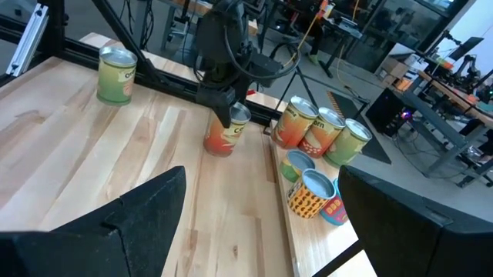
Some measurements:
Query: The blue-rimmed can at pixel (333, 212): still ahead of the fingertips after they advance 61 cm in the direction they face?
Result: no
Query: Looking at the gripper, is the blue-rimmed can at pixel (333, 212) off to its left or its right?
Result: I'd say right.
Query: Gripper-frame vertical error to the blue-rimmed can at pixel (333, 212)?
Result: Shift 21.9 cm down.
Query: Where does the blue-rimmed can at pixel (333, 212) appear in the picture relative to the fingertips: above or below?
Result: In the picture, the blue-rimmed can at pixel (333, 212) is below the fingertips.
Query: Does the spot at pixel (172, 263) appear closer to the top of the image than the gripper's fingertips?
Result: No.
